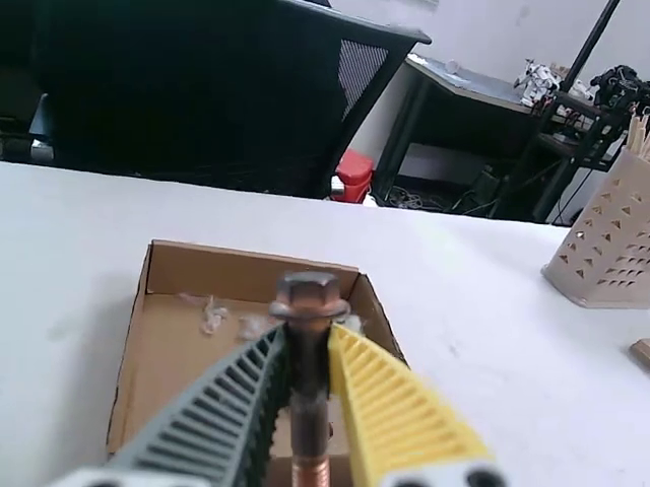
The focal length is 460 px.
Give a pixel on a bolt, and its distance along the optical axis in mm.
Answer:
(308, 294), 113 mm

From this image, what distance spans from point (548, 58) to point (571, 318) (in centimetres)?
185.5

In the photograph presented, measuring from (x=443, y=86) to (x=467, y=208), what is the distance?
601mm

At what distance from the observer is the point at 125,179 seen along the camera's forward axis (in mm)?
437

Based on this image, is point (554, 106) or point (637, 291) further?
point (554, 106)

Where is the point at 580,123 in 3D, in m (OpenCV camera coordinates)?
(0.854, -0.406, 1.541)

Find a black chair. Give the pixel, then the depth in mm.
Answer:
[203, 91], 566 mm

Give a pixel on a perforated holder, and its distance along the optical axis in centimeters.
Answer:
(604, 244), 44.4 centimeters

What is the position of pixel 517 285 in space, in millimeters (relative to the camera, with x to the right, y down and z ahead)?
(198, 42, 473)

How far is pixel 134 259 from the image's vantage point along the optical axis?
0.34 metres

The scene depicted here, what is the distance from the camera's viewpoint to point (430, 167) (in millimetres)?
2002

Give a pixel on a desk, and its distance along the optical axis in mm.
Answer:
[478,87], 1593 mm

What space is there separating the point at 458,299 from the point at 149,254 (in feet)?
0.89

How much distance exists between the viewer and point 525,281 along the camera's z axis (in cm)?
48.5

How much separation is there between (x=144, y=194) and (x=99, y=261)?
0.366 feet

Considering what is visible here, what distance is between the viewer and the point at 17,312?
0.27 m

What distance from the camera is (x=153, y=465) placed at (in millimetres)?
77

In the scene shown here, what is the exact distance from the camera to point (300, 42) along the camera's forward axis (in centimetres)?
53.3

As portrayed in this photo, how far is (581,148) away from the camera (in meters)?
1.46

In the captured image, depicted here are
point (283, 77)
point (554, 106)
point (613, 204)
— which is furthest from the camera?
point (554, 106)
